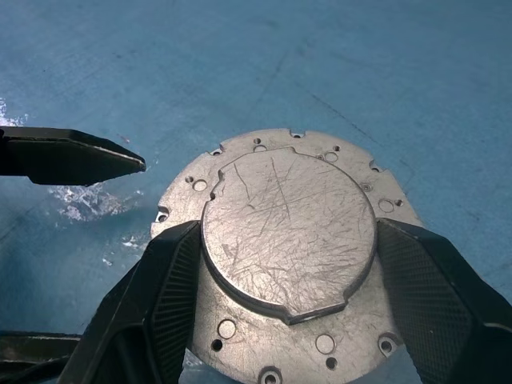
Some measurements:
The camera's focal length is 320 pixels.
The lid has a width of 5.4 cm.
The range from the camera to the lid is 9.9 cm.
